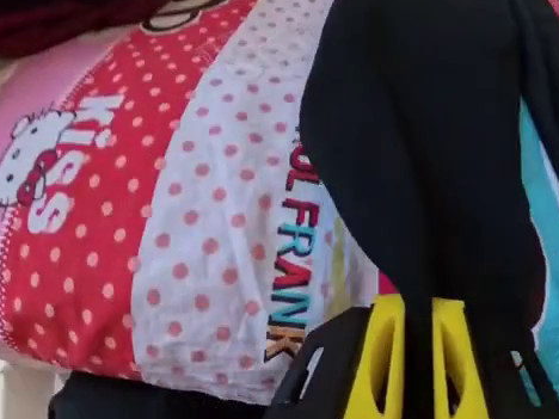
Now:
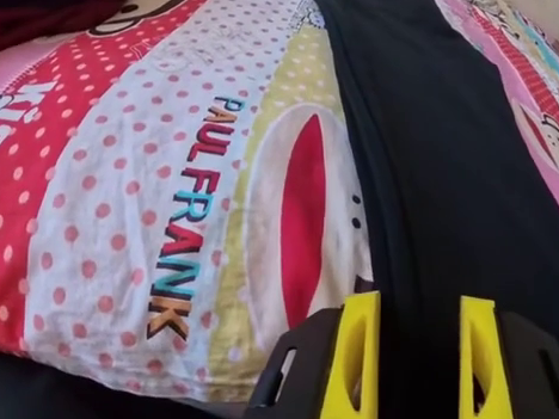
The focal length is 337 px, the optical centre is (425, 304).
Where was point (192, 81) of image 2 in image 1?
[273, 92]
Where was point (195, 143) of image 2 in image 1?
[290, 170]
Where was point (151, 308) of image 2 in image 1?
[268, 336]
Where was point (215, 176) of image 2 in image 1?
[315, 208]
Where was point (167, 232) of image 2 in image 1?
[277, 266]
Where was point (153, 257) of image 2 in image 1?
[266, 290]
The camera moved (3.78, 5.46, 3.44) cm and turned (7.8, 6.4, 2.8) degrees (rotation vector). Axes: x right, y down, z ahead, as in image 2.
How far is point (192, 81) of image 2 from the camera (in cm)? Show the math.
In image 1: (273, 92)
Lens distortion: too large to triangulate
Estimated depth: about 22.3 cm
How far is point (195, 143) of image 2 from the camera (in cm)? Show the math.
In image 1: (290, 170)
Lens distortion: too large to triangulate
Estimated depth: about 20.3 cm
